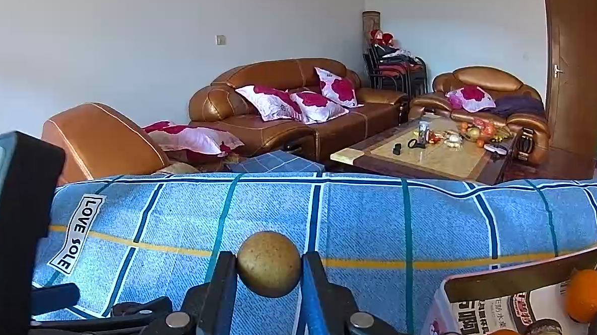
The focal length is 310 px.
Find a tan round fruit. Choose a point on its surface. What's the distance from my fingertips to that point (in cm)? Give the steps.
Where the fingertips would meet: pixel (268, 265), depth ~ 12.9 cm
Tan round fruit: pixel (268, 259), depth ~ 11.2 cm
Ahead = object depth - fingertip depth = 11.2 - 12.9 = -1.7 cm
Right of the fingertips ~ 0.0 cm
Down from the fingertips ~ -0.7 cm
Straight-line distance = sqrt(ahead**2 + right**2 + down**2) = sqrt((-1.7)**2 + 0.0**2 + (-0.7)**2) = 1.8 cm
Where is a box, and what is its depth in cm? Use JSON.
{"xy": [481, 284], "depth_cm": 16.4}
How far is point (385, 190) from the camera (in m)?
0.254
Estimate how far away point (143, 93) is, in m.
2.139
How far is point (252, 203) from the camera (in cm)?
27.1
